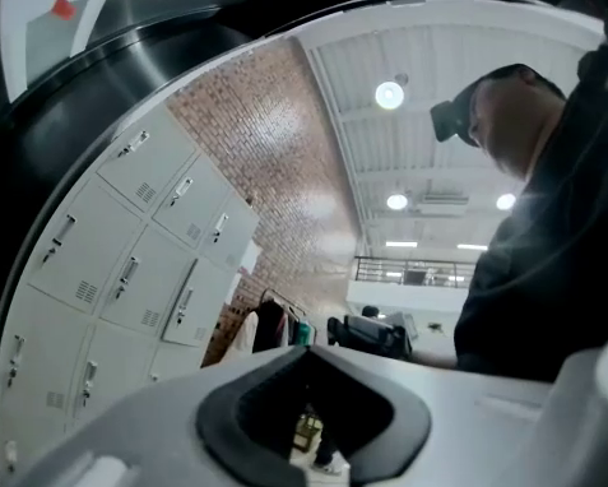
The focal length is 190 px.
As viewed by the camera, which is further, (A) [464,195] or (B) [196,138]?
(A) [464,195]

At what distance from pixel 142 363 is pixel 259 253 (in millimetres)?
1403

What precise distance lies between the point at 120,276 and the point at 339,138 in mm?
4749

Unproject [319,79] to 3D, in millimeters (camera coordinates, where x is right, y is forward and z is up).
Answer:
(344, 3243, 3311)

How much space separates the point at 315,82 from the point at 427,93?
7.648ft

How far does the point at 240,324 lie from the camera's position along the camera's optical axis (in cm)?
161.5

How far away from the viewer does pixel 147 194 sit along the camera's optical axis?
2.063 ft

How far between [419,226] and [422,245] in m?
0.66

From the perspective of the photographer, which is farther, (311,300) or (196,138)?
(311,300)

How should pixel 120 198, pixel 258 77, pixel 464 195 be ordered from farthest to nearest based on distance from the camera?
pixel 464 195
pixel 258 77
pixel 120 198

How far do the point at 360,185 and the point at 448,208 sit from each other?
2736 millimetres

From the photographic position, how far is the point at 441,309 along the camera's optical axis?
422.7cm

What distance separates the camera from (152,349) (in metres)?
0.61

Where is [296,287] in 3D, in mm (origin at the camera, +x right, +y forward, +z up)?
(-101, 2546, -595)

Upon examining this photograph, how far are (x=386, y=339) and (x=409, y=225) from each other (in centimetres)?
653.2

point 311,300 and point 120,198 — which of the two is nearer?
point 120,198

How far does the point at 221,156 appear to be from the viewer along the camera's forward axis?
1.43 meters

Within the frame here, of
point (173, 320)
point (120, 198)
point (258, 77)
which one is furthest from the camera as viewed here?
point (258, 77)

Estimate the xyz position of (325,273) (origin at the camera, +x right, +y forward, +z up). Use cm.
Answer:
(40.8, 355.0, -55.8)

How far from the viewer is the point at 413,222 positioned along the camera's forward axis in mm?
5717

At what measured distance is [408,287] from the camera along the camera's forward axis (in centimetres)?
473.8

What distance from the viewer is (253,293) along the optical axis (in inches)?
70.24

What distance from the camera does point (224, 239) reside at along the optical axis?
3.297 feet
